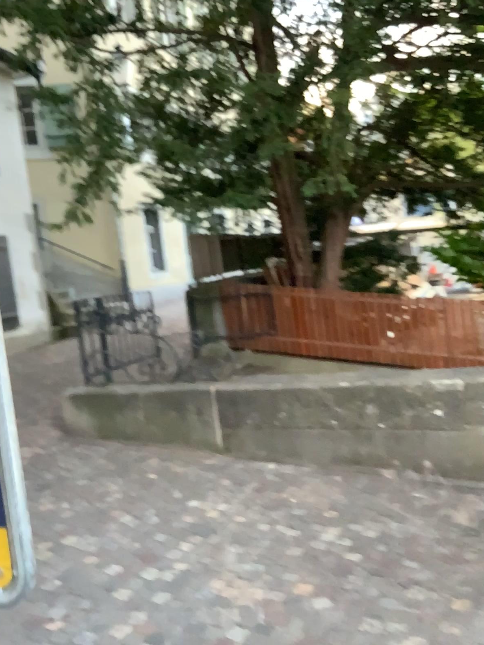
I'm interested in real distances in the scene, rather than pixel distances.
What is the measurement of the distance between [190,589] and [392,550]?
1.08m

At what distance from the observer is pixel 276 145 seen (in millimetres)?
4674

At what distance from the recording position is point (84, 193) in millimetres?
4745

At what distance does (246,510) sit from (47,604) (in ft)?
4.51

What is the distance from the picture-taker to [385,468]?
4.54m

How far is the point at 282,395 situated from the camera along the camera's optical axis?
4.88m

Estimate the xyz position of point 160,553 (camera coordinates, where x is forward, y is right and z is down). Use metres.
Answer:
(3.62, -0.45, 1.28)

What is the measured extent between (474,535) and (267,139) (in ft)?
9.60

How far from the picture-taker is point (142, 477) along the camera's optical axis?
16.1ft

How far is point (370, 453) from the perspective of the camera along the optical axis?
457cm

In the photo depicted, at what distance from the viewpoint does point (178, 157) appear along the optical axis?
4850mm

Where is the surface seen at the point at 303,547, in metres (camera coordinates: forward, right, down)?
(3.57, 0.34, 1.23)

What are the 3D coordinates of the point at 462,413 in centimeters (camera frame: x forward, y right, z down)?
(424, 143, 59)

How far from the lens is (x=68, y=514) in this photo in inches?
170

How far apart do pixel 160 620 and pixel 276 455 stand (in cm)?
215

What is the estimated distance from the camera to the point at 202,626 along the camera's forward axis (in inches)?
112
